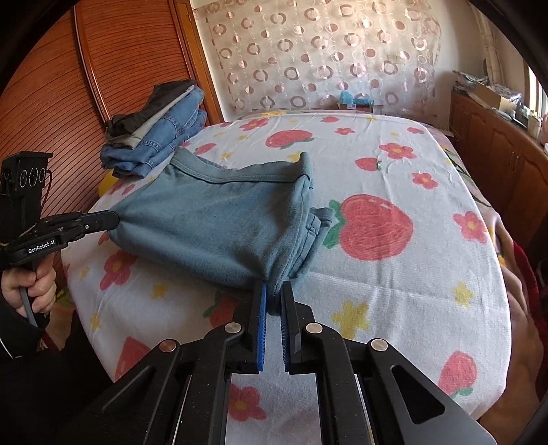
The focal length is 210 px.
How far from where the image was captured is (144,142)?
357 millimetres

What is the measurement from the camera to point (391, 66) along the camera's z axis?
126.3 centimetres

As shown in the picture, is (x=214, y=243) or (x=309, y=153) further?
(x=309, y=153)

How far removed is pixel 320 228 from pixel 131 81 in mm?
1159

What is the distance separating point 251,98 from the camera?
6.574ft

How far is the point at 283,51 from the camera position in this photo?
1.520m

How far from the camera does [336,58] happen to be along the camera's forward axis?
1.422 metres

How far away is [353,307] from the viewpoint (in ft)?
0.439

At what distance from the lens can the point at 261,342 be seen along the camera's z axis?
0.078 metres

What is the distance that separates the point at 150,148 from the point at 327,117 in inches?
13.37

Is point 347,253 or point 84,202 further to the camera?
point 84,202

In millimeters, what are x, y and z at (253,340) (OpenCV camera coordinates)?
(-6, 36, 78)

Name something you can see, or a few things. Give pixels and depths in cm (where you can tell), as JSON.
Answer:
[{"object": "pants", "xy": [212, 218], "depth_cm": 17.5}, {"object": "wooden wardrobe", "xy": [51, 85]}]

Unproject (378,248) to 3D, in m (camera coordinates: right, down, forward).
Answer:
(0.082, 0.005, 0.159)

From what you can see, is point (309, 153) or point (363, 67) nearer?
point (309, 153)

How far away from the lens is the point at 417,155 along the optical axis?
237 mm

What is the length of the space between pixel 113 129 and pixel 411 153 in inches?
21.27

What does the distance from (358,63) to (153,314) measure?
2170 mm
